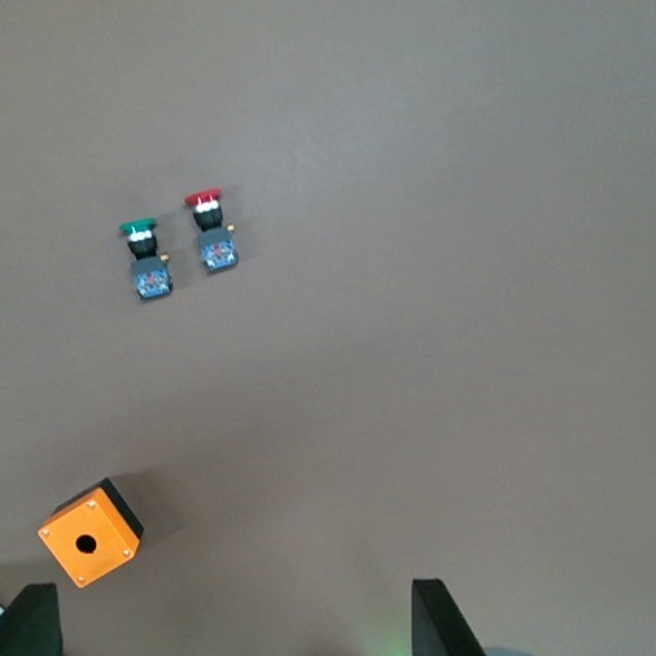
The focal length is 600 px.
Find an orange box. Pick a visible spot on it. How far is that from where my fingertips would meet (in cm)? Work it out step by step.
Where the fingertips would meet: pixel (236, 591), depth ≈ 16.4 cm
Orange box: pixel (92, 533), depth ≈ 62.5 cm
Forward = object depth − fingertip depth = 62.5 − 16.4 = 46.1 cm
Right of the fingertips ≈ -18.1 cm
Down from the fingertips ≈ 10.7 cm
Straight-line distance = √(forward² + right² + down²) = √(46.1² + (-18.1)² + 10.7²) = 50.7 cm
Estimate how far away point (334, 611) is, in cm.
72.4
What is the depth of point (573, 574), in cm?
72.5
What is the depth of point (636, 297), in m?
0.661
